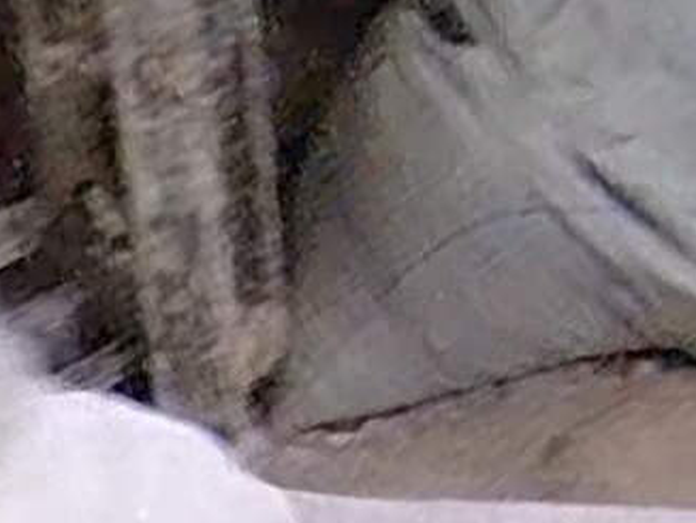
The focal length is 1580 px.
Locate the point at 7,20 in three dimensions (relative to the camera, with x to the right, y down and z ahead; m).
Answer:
(-0.211, -0.149, 1.000)

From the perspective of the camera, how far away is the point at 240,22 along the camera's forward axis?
97.5cm

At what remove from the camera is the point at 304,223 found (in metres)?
1.017

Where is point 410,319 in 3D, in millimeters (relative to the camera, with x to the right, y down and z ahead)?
(40, 37, 1000)

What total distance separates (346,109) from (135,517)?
18.55 inches

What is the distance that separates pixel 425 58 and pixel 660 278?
0.676ft

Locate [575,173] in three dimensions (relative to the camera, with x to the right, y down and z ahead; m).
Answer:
(0.139, -0.053, 0.956)

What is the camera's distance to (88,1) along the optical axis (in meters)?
0.913

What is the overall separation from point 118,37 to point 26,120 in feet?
0.513

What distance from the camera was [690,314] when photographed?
3.107 ft

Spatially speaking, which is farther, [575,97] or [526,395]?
[575,97]

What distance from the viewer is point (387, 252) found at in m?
1.002

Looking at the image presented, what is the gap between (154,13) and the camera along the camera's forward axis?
0.893 meters

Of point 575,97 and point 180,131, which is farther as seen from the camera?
point 575,97

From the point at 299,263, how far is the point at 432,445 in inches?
5.71

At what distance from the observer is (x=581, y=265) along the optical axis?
95.3 centimetres

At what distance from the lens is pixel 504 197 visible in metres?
0.970

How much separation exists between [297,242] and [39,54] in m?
0.197

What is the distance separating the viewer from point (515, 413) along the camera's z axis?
0.999m

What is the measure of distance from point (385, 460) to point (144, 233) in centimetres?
21.9
